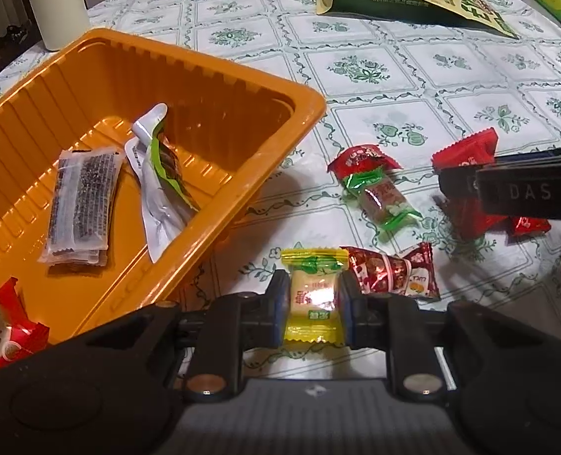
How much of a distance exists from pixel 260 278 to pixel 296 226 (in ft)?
0.125

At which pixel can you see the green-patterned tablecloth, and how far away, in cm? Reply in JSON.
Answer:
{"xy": [424, 74], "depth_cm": 29.5}

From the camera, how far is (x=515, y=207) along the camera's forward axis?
121mm

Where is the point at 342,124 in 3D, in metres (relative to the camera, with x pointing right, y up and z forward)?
(0.044, 0.075, 0.257)

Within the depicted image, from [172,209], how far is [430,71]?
0.256 m

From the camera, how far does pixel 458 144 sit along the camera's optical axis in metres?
0.216

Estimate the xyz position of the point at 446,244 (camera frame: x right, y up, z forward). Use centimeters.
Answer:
(9.6, -1.2, 20.0)

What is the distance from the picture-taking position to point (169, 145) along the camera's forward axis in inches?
9.81

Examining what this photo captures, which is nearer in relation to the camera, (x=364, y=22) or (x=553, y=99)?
(x=553, y=99)

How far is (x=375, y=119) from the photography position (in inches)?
10.23

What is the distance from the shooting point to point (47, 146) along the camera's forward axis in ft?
0.774

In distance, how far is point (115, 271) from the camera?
198mm

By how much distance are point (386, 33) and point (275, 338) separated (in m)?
0.349

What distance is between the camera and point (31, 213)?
223 mm

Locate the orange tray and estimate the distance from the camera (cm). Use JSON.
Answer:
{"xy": [246, 71], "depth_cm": 19.0}

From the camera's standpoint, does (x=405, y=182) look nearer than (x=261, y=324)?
No

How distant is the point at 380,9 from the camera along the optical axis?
0.345 metres

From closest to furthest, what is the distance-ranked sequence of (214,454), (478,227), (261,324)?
(214,454) → (261,324) → (478,227)

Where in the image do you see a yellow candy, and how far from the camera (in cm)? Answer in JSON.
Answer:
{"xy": [311, 301], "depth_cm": 14.4}
